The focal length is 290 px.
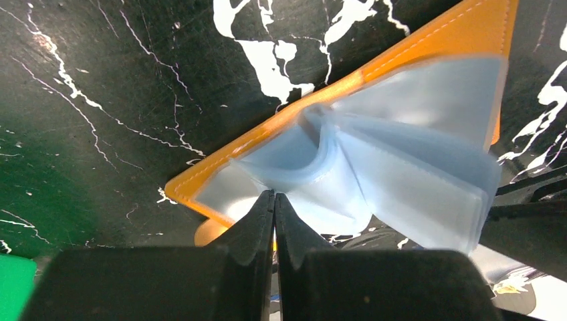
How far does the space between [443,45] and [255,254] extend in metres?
0.10

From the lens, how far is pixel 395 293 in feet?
0.10

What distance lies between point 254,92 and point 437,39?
72 millimetres

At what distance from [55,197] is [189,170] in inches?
2.33

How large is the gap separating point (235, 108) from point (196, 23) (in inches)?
1.38

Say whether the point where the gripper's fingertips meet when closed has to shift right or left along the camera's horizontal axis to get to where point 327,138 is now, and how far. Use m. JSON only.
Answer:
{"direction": "right", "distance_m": 0.022}

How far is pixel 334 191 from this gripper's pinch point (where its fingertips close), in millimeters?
33

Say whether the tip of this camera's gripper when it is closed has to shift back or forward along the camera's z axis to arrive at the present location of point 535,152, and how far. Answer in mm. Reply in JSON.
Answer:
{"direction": "forward", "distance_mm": 59}

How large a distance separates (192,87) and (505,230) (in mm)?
129

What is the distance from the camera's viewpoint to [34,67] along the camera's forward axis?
0.09 m

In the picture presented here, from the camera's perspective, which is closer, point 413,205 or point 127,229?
point 413,205

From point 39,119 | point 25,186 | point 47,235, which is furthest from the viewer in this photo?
point 47,235

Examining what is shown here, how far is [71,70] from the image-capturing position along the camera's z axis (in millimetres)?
88

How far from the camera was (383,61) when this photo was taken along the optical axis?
0.11m

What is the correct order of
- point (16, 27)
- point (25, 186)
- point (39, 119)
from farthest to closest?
point (25, 186) → point (39, 119) → point (16, 27)

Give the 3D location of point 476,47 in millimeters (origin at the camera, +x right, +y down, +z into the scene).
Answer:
(79, -46, 114)

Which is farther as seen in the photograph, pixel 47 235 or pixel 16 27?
pixel 47 235

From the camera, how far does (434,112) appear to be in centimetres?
12.5

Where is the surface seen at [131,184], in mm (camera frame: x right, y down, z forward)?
(-67, 10, 132)

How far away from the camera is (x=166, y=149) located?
0.12 metres

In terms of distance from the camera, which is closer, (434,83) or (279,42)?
(279,42)

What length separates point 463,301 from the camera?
0.03m

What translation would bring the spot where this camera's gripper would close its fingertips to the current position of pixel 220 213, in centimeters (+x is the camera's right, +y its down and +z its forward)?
(-2.8, 0.9, 0.1)

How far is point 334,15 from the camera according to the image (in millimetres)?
95

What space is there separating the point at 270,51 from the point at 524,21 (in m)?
0.11

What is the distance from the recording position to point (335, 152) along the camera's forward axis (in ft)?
0.38

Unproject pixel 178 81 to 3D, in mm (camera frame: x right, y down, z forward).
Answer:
(-34, -28, 99)
